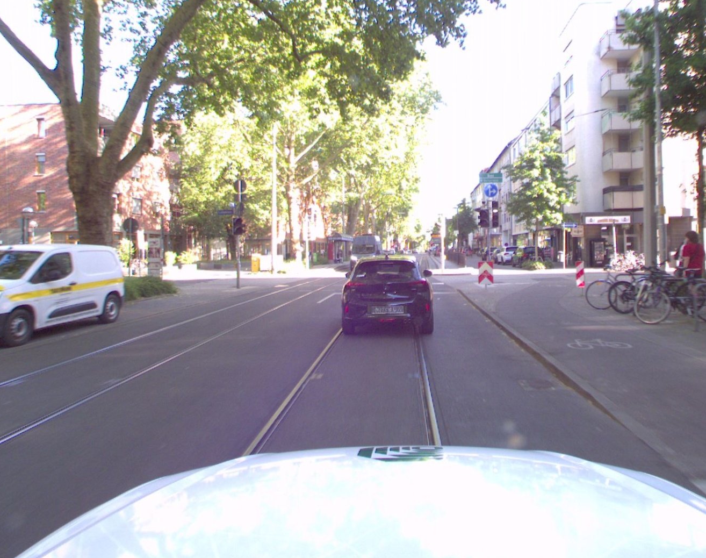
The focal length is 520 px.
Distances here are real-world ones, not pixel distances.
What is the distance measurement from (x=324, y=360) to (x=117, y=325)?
22.4ft

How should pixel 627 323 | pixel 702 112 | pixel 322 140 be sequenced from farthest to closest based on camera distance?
1. pixel 322 140
2. pixel 702 112
3. pixel 627 323

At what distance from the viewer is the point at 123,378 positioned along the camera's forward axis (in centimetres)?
677

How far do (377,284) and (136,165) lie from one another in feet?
35.3

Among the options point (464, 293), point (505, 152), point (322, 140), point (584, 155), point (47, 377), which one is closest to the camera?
point (47, 377)

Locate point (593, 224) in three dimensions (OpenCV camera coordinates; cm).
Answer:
(1736, -383, 3592)

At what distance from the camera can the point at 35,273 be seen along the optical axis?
33.5 feet

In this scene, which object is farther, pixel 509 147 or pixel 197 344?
pixel 509 147

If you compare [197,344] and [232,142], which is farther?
[232,142]

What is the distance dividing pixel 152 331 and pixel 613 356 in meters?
8.32

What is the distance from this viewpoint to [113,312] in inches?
498

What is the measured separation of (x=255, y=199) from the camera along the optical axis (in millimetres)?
51865

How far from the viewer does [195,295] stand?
19.5 metres

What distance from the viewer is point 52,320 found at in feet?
34.8

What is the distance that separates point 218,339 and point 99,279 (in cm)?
428

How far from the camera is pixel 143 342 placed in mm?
9566

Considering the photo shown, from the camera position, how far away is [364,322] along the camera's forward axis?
30.1ft

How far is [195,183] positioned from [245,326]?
47.7 meters

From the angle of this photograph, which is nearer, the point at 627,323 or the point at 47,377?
the point at 47,377

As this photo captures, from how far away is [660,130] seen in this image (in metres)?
12.5

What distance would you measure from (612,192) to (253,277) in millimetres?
24381

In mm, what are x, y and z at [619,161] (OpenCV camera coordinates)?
(18245, -7927, 33745)

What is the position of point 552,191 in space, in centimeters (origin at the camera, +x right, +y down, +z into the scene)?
(1334, -573, 3323)
